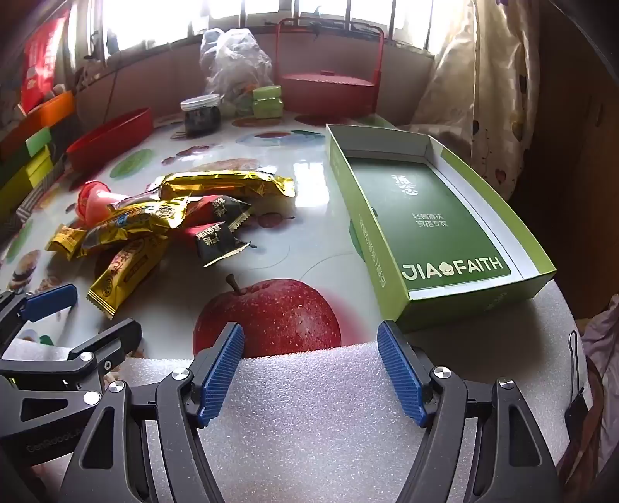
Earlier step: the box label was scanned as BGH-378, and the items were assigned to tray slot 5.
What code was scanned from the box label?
BGH-378
Which is at a greater distance from the camera, the red handled basket near <329, 87> or the open green box near <437, 228>? Tell me briefly.
Probably the red handled basket.
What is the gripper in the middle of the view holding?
It isn't holding anything; its blue-tipped fingers are open and empty.
Let me know the depth of point <200, 349>. Answer in a sentence.
The camera is 11.5 centimeters from point <200, 349>.
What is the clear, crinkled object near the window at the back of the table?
It is a clear plastic bag.
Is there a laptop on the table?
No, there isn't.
